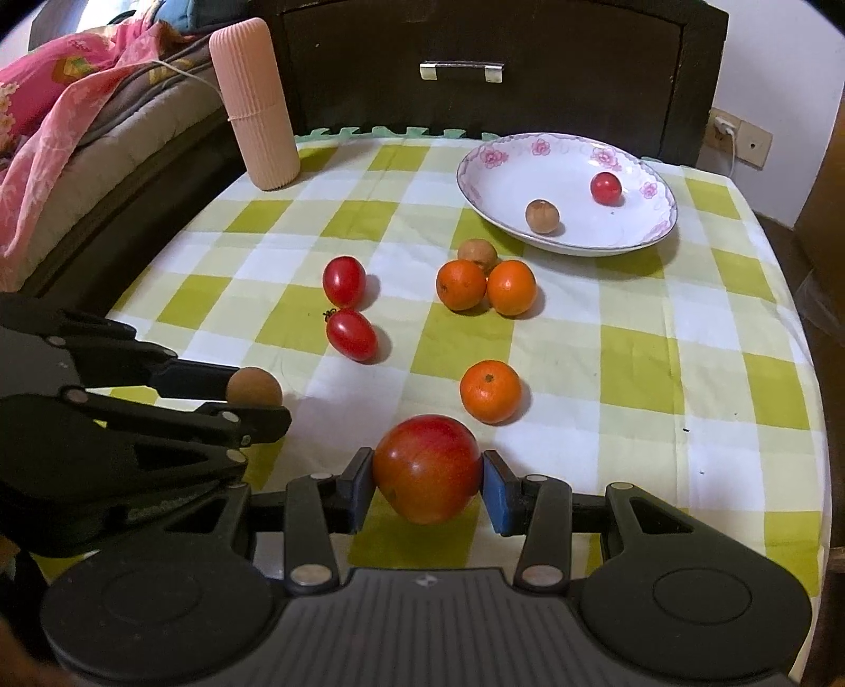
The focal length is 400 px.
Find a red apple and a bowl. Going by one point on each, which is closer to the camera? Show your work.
Red apple: pixel (426, 468), depth ~ 12.3 cm
Bowl: pixel (491, 175), depth ~ 32.1 cm
Depths: 12.3 < 32.1
Answer: red apple
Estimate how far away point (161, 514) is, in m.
0.075
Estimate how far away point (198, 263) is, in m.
0.313
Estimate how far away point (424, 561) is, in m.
0.172
